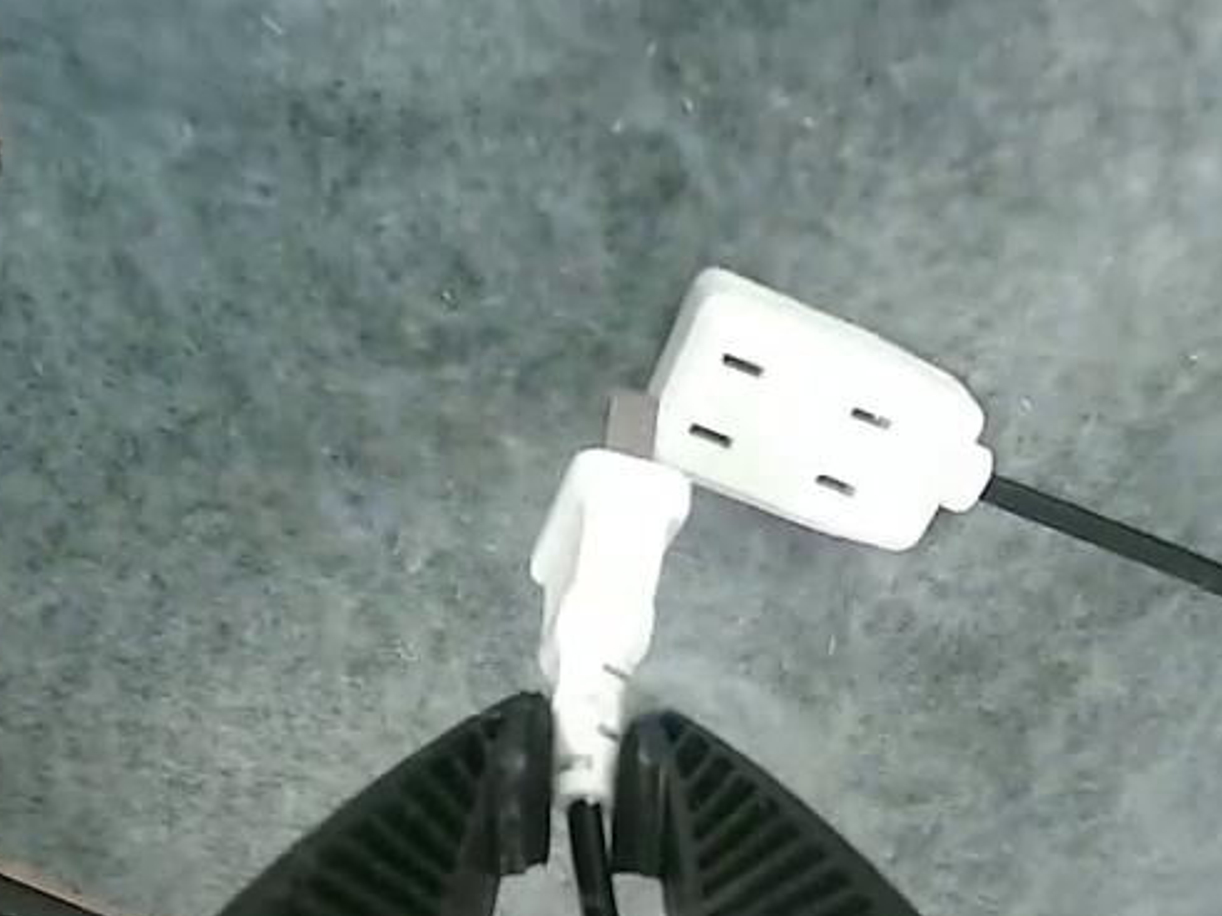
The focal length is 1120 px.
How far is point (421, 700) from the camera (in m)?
0.221
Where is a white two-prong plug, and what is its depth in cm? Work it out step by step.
Pixel: (608, 541)
Edge pixels: (552, 745), (630, 459)
Span in the image = √((630 - 552)² + (745 - 459)²) = 296 px
Actual span ≈ 3.9 cm
Distance = focal length · actual span / span in the image = 1120 · 3.9 / 296 = 14.8 cm
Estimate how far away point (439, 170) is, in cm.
17.6
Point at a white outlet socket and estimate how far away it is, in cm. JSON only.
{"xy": [820, 414], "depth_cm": 17.2}
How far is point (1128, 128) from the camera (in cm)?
17.2
